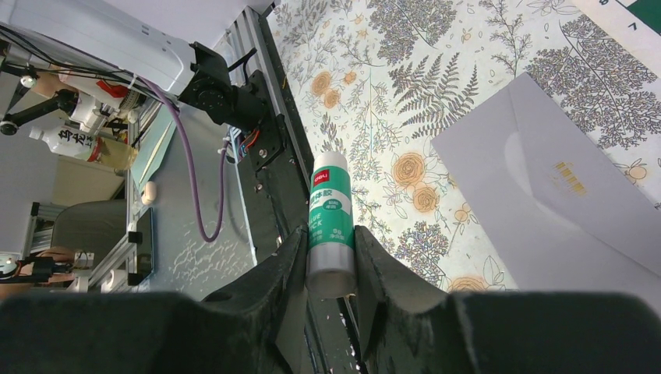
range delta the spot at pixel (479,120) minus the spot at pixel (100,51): -5.1cm
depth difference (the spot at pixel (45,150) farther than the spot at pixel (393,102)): 155.8cm
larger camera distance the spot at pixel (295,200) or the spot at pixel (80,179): The spot at pixel (80,179)
